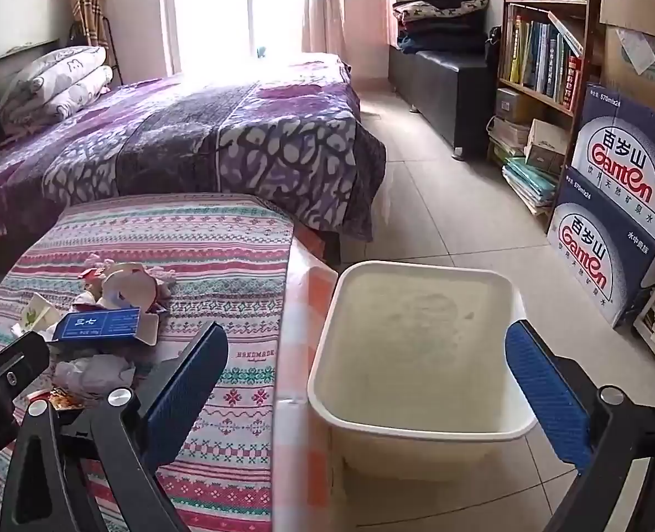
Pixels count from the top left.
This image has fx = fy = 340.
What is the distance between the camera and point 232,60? Maybe 232 cm.
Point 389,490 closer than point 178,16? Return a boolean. true
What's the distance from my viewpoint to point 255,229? Depth: 52 cm.
